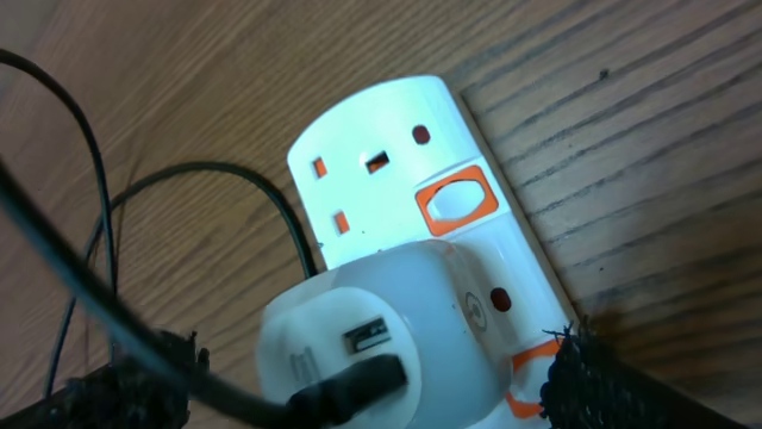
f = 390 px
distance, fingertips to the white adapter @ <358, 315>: 12mm
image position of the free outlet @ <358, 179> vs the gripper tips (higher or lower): higher
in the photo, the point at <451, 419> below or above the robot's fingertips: below
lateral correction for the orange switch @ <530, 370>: right
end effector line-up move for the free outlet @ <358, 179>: left by 7mm, up by 27mm
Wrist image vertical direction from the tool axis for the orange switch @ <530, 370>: down
